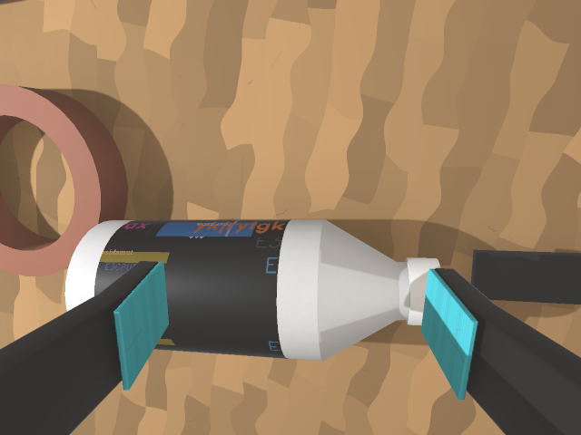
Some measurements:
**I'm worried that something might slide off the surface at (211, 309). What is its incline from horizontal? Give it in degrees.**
6

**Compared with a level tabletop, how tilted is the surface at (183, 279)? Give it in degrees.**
26

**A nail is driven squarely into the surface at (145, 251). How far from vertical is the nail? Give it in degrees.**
47

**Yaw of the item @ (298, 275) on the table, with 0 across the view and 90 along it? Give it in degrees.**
3

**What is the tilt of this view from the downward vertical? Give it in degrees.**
17

